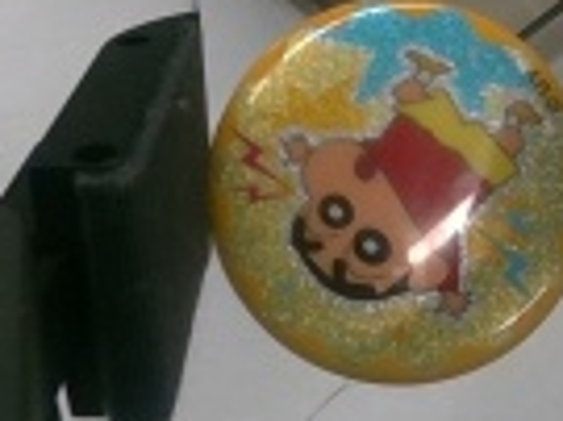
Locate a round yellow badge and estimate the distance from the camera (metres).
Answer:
(406, 185), 0.092 metres

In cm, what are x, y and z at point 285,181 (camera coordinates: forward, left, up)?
(9.3, -0.1, 0.3)

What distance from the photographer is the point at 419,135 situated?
0.092m

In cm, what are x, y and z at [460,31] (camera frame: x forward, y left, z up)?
(9.4, -1.9, 1.9)

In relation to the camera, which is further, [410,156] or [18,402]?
[410,156]

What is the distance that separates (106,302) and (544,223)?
0.045 m

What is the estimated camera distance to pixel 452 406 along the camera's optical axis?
0.213 meters

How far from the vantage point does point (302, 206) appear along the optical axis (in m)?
0.093

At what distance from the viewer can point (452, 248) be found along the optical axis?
9.2cm

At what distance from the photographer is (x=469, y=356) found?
0.093 m

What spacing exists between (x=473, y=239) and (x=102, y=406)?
1.57 inches

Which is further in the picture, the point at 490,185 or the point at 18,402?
the point at 490,185

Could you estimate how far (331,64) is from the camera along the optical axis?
0.094 metres

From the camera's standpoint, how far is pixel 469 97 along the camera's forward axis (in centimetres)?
9.2

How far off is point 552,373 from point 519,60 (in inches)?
5.60

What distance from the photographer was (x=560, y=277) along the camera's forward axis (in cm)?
9.4
